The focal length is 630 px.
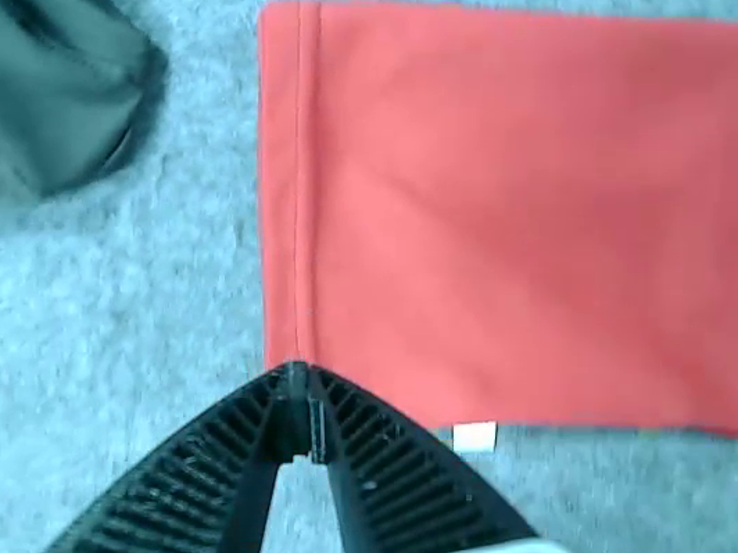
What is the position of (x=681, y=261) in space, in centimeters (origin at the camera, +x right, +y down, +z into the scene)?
(10.7, -0.5, 22.5)

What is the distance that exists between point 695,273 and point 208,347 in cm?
17.2

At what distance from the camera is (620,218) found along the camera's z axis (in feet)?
0.732

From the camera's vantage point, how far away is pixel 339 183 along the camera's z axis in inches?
8.69

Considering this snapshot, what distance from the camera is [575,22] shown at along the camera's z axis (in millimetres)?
223

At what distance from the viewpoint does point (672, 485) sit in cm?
22.8

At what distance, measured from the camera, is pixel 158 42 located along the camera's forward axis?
22.1 centimetres

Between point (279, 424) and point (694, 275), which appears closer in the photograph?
point (279, 424)

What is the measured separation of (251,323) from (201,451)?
4.95 inches

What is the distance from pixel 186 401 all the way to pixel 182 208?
0.069 metres

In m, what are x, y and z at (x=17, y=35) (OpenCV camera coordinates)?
(-0.107, -0.073, 0.187)

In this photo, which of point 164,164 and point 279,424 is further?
point 164,164

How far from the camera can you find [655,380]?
8.90 inches

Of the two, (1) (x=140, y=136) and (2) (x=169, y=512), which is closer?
(2) (x=169, y=512)

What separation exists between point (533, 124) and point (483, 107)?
1.8 cm

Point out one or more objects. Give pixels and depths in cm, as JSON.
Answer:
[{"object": "red shirt", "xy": [516, 216], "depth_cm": 22.3}]

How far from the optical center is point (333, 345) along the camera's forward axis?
0.224 metres

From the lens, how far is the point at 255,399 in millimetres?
119
